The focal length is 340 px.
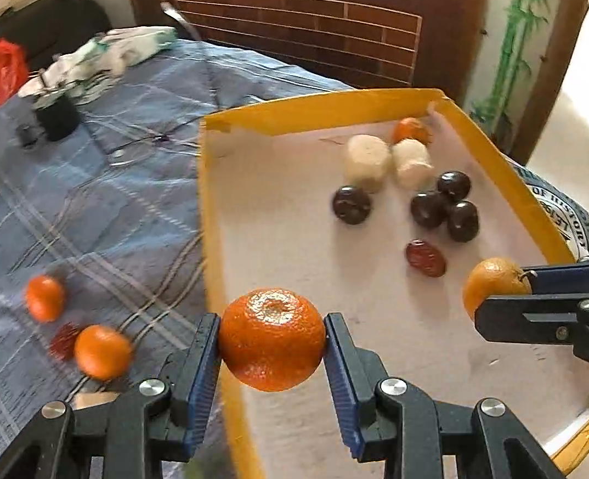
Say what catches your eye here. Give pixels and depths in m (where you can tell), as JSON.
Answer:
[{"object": "blue cloth", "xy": [55, 216], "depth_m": 0.265}, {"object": "yellow-edged tray", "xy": [213, 216]}, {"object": "deep-orange mandarin", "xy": [271, 337], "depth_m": 0.100}]

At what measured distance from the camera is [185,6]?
1.053m

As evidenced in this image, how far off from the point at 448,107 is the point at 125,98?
391 mm

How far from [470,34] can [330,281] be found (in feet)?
2.668

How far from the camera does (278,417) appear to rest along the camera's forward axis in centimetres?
16.7

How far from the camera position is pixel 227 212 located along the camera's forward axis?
248 mm

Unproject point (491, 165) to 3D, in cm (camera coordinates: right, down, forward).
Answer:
(16.9, -6.2, 24.7)

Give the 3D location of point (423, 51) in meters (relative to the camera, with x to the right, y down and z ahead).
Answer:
(0.354, -0.500, 0.758)

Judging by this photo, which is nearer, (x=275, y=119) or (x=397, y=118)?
(x=275, y=119)

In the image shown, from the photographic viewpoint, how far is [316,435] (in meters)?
0.161

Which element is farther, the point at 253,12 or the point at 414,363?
the point at 253,12

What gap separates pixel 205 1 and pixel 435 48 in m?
0.820

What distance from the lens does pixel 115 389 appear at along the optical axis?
18.1 centimetres

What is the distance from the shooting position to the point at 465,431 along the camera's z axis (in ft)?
0.216

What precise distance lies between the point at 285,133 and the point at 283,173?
45 mm

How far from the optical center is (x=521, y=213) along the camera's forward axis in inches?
8.78

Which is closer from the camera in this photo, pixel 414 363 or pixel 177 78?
pixel 414 363

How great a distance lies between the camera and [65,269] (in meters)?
0.216
